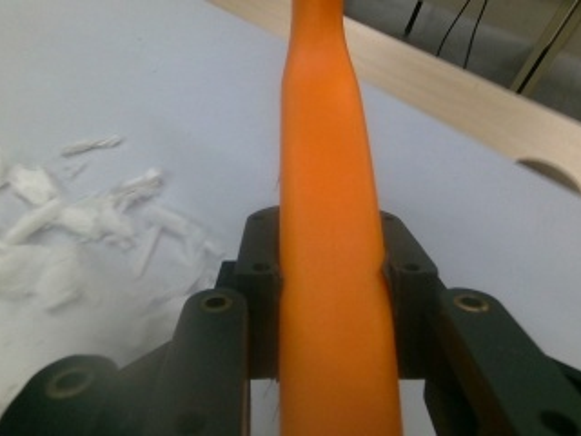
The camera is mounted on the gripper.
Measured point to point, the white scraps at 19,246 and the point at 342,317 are 7 in apart.
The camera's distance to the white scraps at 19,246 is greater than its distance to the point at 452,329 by 5 in.
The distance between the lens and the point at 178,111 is 10 in.
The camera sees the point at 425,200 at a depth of 9 in.
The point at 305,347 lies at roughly 3 in from the camera.
